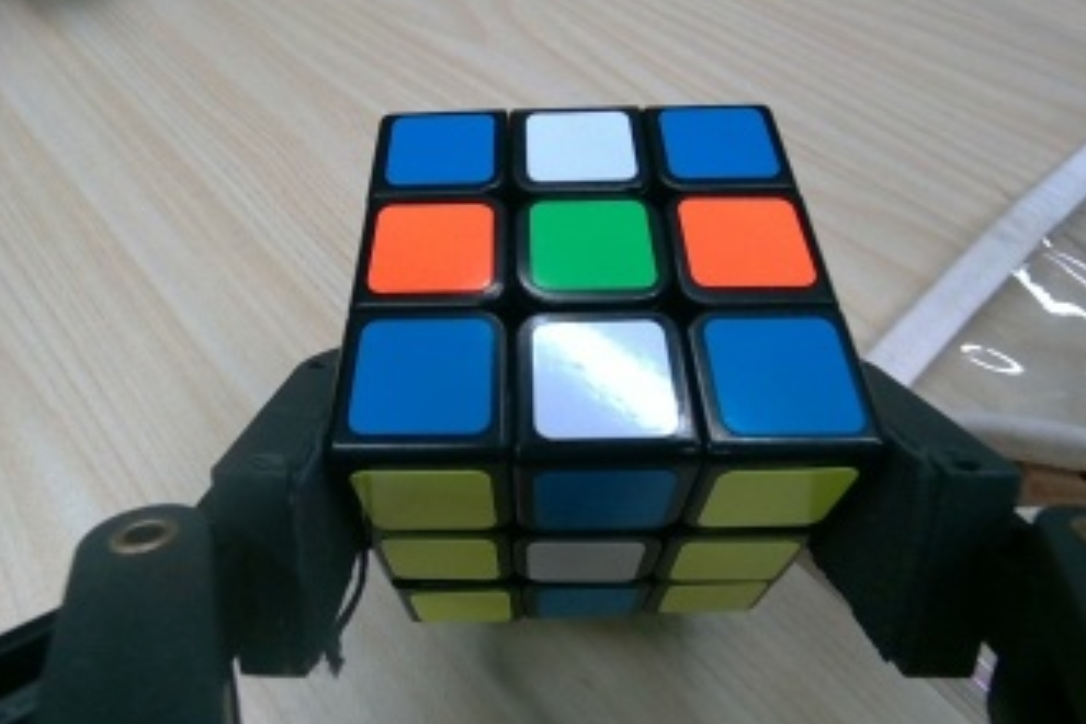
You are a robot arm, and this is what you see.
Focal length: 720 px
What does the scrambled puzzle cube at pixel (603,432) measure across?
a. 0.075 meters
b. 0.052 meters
b
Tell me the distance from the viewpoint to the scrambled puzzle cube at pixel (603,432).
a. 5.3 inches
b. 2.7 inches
b
